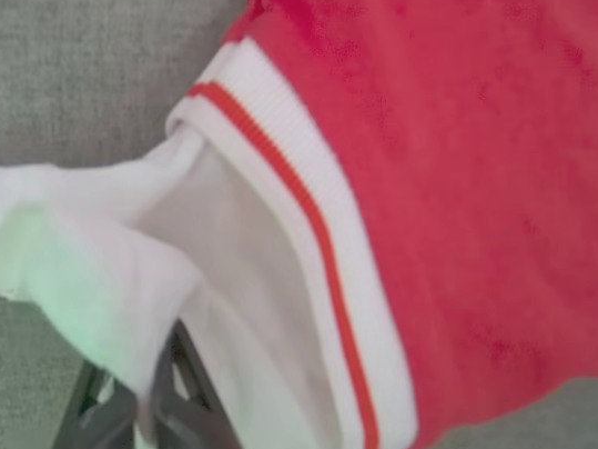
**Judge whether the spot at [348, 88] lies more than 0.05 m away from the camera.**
yes

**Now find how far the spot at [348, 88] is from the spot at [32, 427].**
~0.099 m

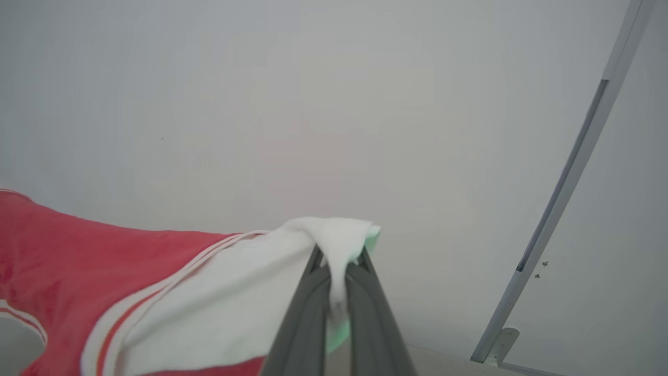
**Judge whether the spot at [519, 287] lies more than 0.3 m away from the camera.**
yes

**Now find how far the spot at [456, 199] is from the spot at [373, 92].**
~0.240 m

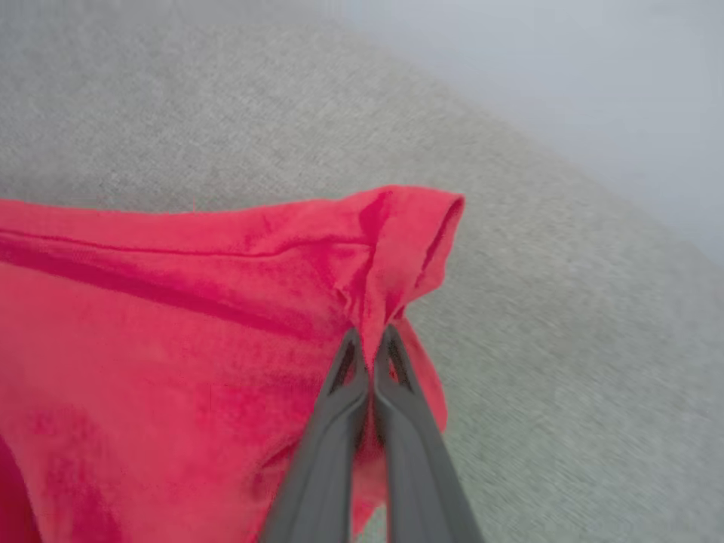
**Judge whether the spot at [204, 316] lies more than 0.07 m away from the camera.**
yes

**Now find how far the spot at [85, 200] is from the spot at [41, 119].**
~0.059 m

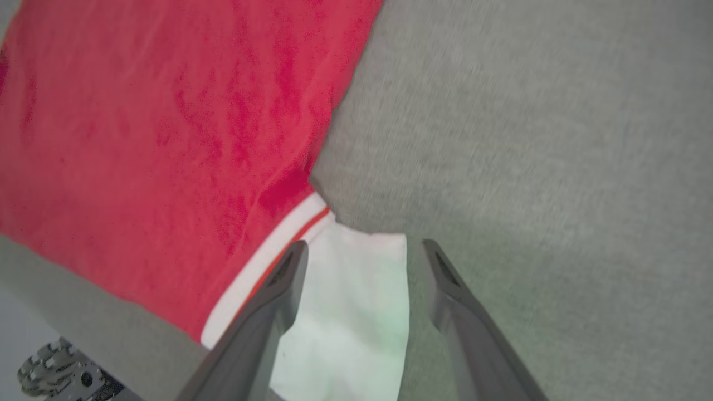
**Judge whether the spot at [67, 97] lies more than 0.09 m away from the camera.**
yes

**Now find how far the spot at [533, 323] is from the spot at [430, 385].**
~0.059 m

